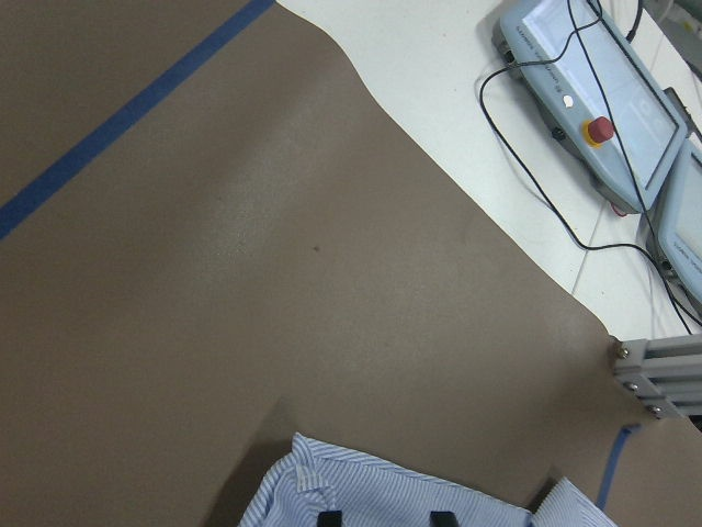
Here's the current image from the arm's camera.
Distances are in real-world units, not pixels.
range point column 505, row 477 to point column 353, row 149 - 0.232 m
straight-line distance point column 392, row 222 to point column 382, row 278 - 0.040 m
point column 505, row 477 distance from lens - 0.328 m
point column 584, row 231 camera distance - 0.607 m
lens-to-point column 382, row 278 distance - 0.317 m
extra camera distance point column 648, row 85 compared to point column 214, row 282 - 0.442 m
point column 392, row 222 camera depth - 0.331 m
